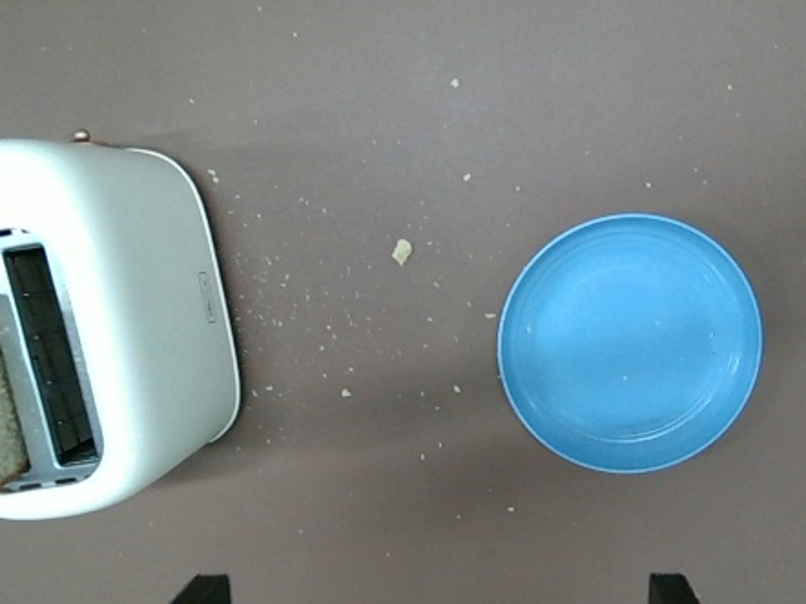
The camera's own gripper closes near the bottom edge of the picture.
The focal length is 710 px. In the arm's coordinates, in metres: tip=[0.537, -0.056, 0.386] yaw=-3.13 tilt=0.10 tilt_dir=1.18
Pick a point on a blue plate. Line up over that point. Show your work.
Blue plate: at (630, 333)
Where the gripper would land: (494, 308)
Offset right in the picture ≈ 0.105 m
Offset up in the picture ≈ -0.020 m
Picture right, in the arm's axes = (cos(yaw), sin(yaw)) = (cos(-3.13), sin(-3.13)) = (-1.000, -0.012)
Picture up, in the arm's axes = (-sin(yaw), cos(yaw)) = (0.012, -1.000)
Move = offset right × picture right + offset up × picture up = 0.105 × (-1.000, -0.012) + (-0.020) × (0.012, -1.000) = (-0.105, 0.019) m
Target = tip + move = (0.537, -0.056) + (-0.105, 0.019) = (0.432, -0.037) m
Length of the move = √((-0.105)² + 0.019²) = 0.107 m
Lined up before moving (within 0.02 m)? 0.107 ≥ 0.02, so no
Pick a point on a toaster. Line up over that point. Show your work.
Toaster: at (86, 245)
Where the gripper would land: (494, 308)
Offset right in the picture ≈ -0.221 m
Offset up in the picture ≈ 0.067 m
Picture right, in the arm's axes = (cos(yaw), sin(yaw)) = (cos(-3.13), sin(-3.13)) = (-1.000, -0.012)
Picture up, in the arm's axes = (-sin(yaw), cos(yaw)) = (0.012, -1.000)
Move = offset right × picture right + offset up × picture up = -0.221 × (-1.000, -0.012) + 0.067 × (0.012, -1.000) = (0.222, -0.064) m
Target = tip + move = (0.537, -0.056) + (0.222, -0.064) = (0.759, -0.120) m
Length of the move = √(0.222² + (-0.064)²) = 0.231 m
Lined up before moving (within 0.02 m)? 0.231 ≥ 0.02, so no
